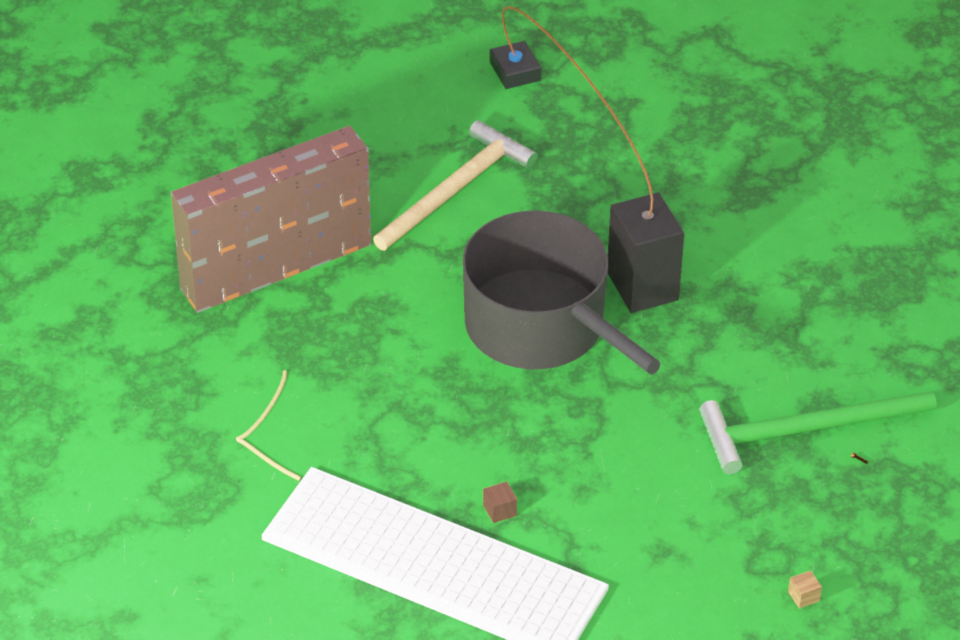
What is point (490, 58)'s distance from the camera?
4228 mm

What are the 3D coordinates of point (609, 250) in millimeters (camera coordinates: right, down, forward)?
(183, -98, 3884)

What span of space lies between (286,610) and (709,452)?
61.6cm

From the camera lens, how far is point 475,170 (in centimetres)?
404.1

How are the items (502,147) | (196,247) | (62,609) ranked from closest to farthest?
1. (62,609)
2. (196,247)
3. (502,147)

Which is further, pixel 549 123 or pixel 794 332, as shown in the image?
pixel 549 123

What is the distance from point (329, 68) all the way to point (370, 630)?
3.559ft

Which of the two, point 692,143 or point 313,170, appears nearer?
point 313,170

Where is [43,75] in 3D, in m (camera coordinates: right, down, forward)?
(-0.667, -0.374, 4.212)

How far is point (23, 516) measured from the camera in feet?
11.821

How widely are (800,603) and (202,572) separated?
0.766 m

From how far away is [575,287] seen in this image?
389.8cm

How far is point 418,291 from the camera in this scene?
3.896 metres

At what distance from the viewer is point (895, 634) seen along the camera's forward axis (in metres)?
3.479

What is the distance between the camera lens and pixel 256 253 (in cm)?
384.5

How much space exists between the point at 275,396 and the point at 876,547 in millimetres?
833

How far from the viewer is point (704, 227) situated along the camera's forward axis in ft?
13.091
